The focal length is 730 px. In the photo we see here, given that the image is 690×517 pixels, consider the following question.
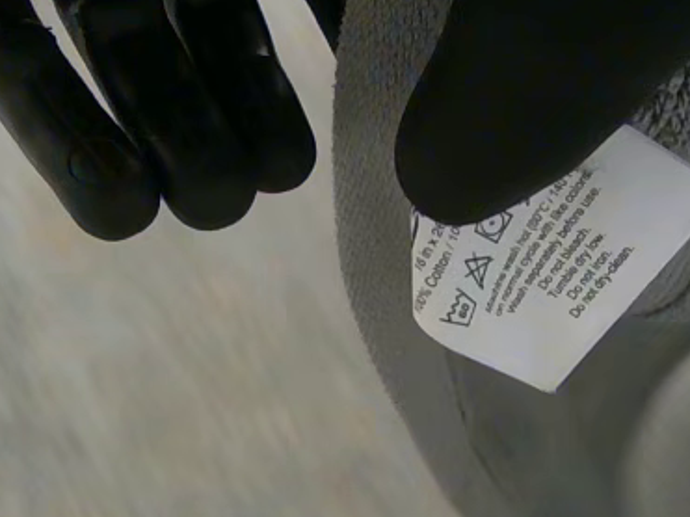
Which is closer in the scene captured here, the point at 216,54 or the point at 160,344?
the point at 216,54

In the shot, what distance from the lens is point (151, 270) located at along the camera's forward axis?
0.505m

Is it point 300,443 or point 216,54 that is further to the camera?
point 300,443

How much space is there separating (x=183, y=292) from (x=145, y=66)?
39.6cm

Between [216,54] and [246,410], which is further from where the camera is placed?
[246,410]

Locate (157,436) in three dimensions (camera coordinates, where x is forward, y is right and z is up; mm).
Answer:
(494, -129, -122)

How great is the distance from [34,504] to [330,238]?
271 mm

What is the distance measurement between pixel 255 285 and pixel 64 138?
1.306 feet

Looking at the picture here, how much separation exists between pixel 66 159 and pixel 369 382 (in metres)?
0.415

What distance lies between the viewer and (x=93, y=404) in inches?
19.35

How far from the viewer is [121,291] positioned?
501mm

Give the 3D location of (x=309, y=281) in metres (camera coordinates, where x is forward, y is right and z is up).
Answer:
(0.516, -0.026, -0.016)

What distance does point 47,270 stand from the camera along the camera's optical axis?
1.631 ft

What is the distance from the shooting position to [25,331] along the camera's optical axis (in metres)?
0.491

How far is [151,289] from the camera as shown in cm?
50.4

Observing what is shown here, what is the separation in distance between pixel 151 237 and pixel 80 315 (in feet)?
0.239

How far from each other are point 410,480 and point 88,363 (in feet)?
0.774

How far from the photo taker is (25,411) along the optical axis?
1.593 feet

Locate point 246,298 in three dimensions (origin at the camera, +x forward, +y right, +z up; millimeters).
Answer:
(511, -70, -28)

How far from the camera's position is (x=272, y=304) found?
20.16 inches

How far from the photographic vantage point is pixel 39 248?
19.60 inches
